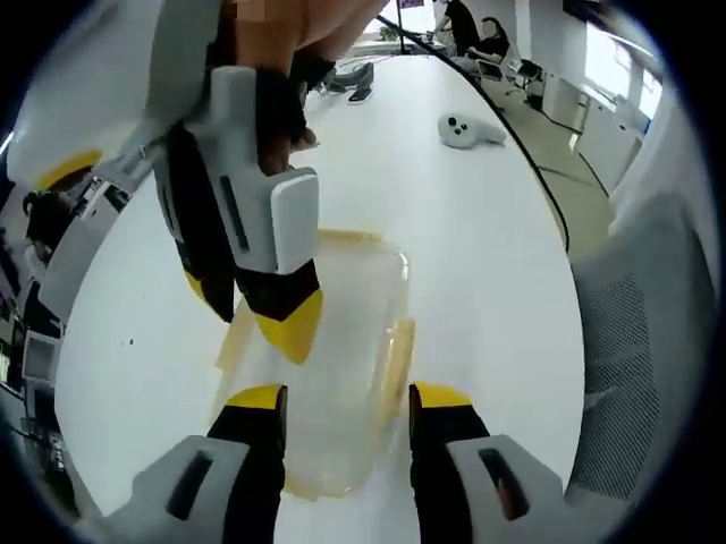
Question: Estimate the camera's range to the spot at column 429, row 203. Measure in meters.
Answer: 0.28 m

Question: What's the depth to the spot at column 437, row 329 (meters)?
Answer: 0.20 m

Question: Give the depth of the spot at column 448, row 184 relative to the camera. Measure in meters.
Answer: 0.29 m

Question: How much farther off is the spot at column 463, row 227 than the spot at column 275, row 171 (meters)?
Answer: 0.19 m

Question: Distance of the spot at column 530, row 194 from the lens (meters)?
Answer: 0.27 m

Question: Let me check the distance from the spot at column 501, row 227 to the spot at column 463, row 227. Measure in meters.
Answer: 0.05 m

